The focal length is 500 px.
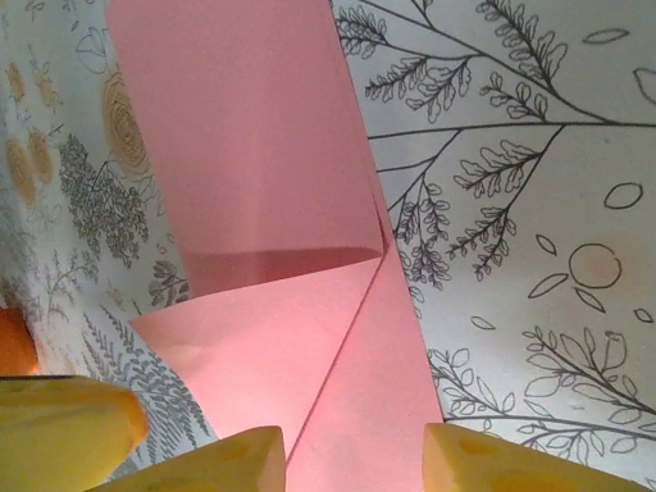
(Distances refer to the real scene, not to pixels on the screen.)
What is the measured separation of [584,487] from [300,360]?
3.94 inches

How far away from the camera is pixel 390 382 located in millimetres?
133

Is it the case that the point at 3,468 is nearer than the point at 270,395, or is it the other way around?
the point at 3,468

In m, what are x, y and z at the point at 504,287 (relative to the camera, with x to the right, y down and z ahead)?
(0.037, 0.009, 0.103)

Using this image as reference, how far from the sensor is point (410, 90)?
10.7 cm

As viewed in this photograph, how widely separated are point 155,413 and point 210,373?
9.1cm

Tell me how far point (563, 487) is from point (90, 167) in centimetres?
22.6

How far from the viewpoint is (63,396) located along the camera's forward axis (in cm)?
14.8

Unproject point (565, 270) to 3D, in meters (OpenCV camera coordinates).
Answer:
(0.045, 0.005, 0.093)

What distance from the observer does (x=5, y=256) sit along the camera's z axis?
37.5 cm

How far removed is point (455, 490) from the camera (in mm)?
67

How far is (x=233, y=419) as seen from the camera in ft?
0.619

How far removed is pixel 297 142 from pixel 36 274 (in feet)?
0.902

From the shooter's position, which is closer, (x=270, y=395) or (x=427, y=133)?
(x=427, y=133)

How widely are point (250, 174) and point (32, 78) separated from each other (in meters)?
0.167

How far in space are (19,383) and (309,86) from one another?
134mm

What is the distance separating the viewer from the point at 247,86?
14.3cm

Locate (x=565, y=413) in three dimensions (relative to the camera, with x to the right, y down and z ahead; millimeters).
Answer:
(49, 35, 100)

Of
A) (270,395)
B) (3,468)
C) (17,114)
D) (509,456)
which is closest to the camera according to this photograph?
(509,456)

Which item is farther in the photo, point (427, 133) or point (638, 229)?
point (427, 133)

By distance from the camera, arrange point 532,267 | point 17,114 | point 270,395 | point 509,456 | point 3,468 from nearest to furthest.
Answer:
point 509,456 < point 532,267 < point 3,468 < point 270,395 < point 17,114

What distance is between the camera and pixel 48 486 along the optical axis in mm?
124

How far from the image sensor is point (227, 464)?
0.075 meters
